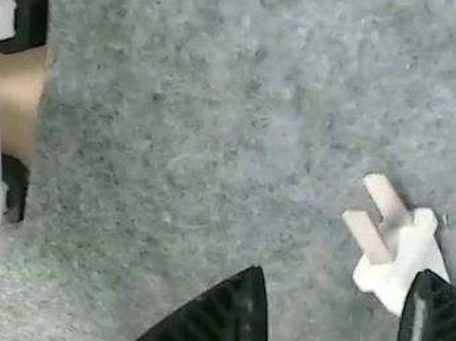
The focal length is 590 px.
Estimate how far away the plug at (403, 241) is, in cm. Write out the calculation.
Physical span ≈ 1.9 cm
Endpoints: (361, 249), (435, 235)
Apparent span = √((435 - 361)² + (249 - 235)²) = 75 px
Depth = focal length × physical span / apparent span = 590 × 1.9 / 75 = 14.9 cm
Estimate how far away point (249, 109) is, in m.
0.149
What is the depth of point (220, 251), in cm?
16.7
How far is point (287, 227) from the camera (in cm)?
15.9
